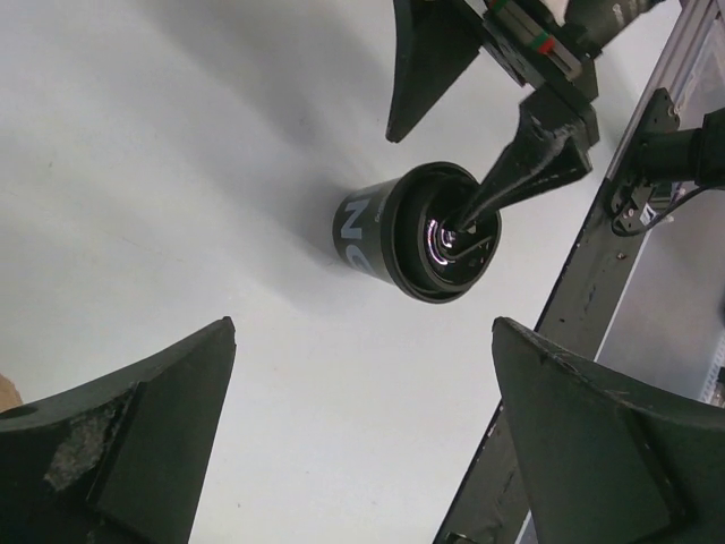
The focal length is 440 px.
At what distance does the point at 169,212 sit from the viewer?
28.2 centimetres

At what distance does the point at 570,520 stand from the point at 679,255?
71.9cm

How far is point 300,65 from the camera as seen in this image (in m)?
0.324

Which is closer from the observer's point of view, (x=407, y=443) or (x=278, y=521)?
(x=278, y=521)

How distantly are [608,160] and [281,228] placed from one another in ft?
1.430

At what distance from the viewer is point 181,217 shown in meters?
0.286

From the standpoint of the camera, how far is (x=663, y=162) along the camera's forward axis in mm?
531

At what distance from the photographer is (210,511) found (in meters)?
0.309

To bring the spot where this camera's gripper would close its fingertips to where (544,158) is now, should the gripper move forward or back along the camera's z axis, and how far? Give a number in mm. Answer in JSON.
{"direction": "forward", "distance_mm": 65}

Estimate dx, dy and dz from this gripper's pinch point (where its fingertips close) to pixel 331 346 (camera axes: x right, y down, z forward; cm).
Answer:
(-2.6, 3.8, 20.3)

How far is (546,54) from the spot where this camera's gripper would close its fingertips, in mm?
126

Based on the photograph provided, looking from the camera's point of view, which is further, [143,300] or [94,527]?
[143,300]

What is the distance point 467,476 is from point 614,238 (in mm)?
346

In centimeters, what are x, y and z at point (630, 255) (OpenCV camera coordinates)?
(35.0, -2.7, 58.2)

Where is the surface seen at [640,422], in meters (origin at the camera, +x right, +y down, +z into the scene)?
(0.043, 0.023, 0.069)

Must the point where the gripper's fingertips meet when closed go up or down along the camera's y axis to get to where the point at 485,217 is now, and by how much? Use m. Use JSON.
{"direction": "up", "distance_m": 0.054}

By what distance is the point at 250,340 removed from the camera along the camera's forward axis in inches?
12.48

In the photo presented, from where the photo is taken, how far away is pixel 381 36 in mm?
357

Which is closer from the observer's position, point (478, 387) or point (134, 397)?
point (134, 397)

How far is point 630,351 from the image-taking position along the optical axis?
0.606m

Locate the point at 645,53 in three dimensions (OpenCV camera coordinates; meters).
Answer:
(0.361, -0.287, 0.567)

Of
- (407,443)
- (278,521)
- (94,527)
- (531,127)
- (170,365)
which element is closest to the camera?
(94,527)

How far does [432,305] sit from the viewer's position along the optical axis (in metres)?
0.405

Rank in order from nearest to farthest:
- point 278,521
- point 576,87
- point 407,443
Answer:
1. point 576,87
2. point 278,521
3. point 407,443

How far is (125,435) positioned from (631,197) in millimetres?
619

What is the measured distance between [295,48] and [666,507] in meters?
0.338

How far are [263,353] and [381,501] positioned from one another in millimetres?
184
